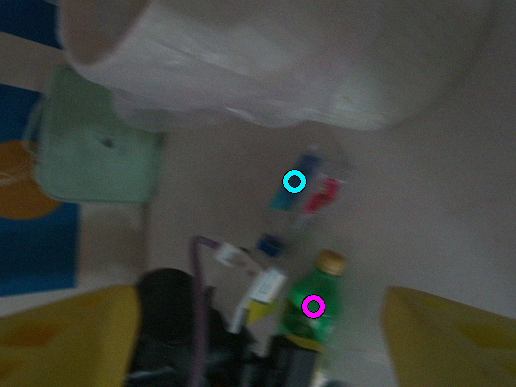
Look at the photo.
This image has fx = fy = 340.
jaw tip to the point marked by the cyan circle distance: 12.1 inches
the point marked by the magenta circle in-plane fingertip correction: 2.3 inches to the right; 8.2 inches down
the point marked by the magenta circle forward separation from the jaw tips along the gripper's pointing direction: 7.6 inches
